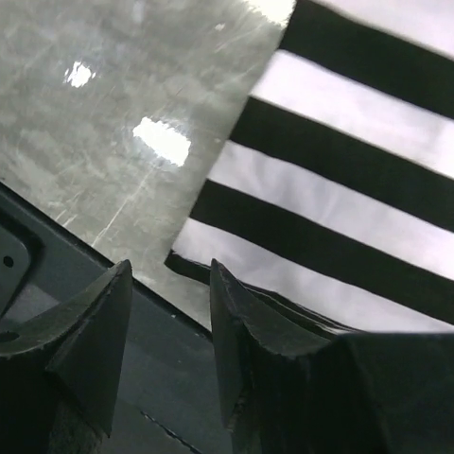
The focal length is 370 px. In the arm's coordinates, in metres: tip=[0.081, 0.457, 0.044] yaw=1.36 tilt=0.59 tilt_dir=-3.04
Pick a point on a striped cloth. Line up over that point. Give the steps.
Striped cloth: at (338, 202)
Going straight down, the gripper lands at: (186, 243)
Offset right in the image: about 0.067 m
Offset up in the image: about 0.023 m
Image right, in the arm's axes = (cos(yaw), sin(yaw)) = (cos(1.36), sin(1.36)) = (0.209, 0.978)
Image up, in the arm's axes = (-sin(yaw), cos(yaw)) = (-0.978, 0.209)
Move = offset right * image right + offset up * image up = 0.067 * (0.209, 0.978) + 0.023 * (-0.978, 0.209) = (-0.008, 0.070) m
Goal = tip + move = (0.081, 0.457) + (-0.008, 0.070) = (0.073, 0.527) m
Length of the move = sqrt((-0.008)^2 + 0.070^2) = 0.070 m
Lined up already (within 0.02 m)? 0.070 >= 0.02, so no
